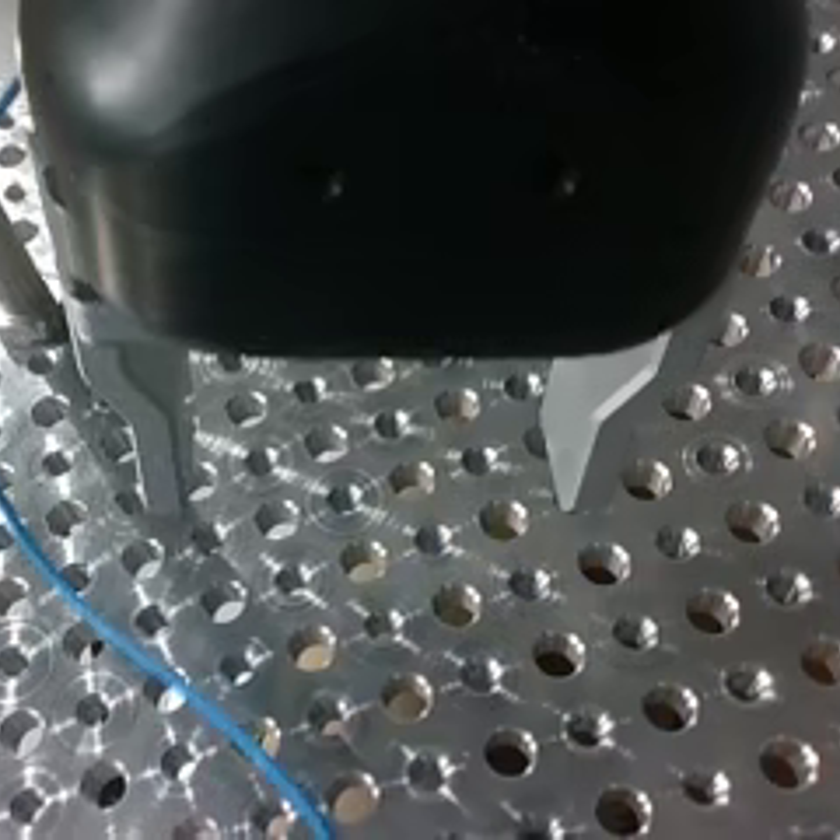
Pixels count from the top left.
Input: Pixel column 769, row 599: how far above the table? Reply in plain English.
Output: Its height is 0.0 cm.
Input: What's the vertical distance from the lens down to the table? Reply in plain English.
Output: It's 18.8 cm up.
